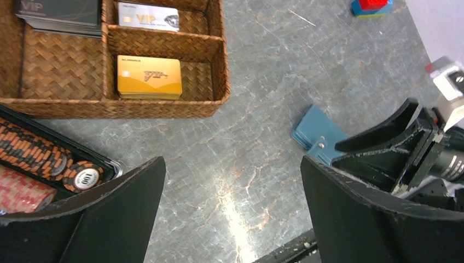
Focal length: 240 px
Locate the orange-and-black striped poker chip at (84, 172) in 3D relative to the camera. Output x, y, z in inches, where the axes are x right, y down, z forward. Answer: (-7.2, 1.9, 11.1)
